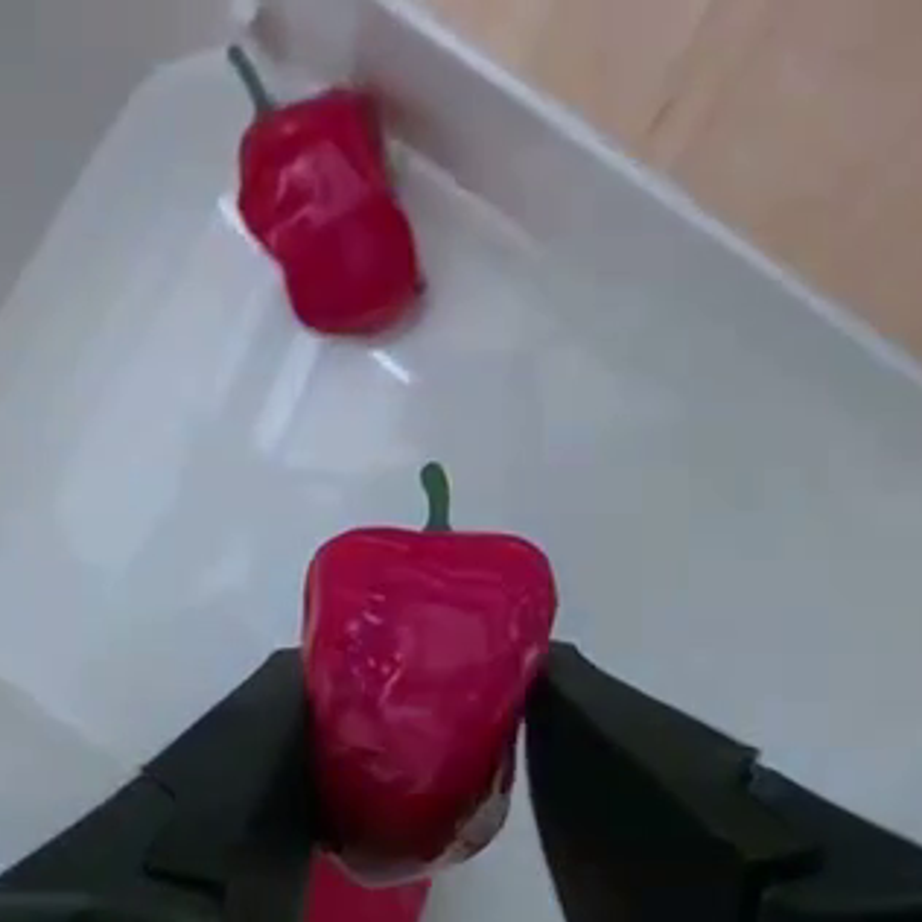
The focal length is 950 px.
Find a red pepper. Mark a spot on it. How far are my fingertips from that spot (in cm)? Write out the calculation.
Where the fingertips would meet: pixel (410, 701), depth ≈ 11.0 cm
Red pepper: pixel (319, 205), depth ≈ 14.4 cm
Ahead = object depth − fingertip depth = 14.4 − 11.0 = 3.4 cm
Right of the fingertips ≈ -1.1 cm
Down from the fingertips ≈ -7.0 cm
Distance = √(ahead² + right² + down²) = √(3.4² + (-1.1)² + (-7.0)²) = 7.9 cm
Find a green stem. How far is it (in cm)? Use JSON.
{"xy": [436, 482], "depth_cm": 16.7}
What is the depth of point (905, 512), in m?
0.159
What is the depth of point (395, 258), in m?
0.150
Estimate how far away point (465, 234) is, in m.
0.161
